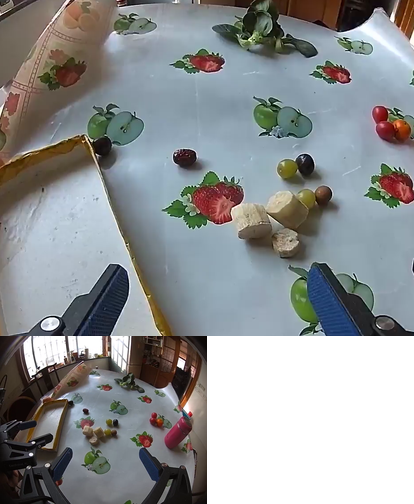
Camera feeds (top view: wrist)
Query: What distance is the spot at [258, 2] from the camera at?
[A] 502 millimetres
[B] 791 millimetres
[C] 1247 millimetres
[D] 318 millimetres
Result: [A] 502 millimetres
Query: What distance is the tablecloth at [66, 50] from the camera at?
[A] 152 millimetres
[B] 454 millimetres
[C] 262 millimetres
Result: [B] 454 millimetres
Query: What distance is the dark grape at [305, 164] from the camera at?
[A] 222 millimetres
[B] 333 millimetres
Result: [B] 333 millimetres
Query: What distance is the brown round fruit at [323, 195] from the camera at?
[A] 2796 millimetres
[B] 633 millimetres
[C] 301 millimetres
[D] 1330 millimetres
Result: [C] 301 millimetres
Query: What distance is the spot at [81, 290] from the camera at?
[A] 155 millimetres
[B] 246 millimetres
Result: [B] 246 millimetres
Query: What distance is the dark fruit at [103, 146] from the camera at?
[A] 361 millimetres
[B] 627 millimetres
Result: [A] 361 millimetres
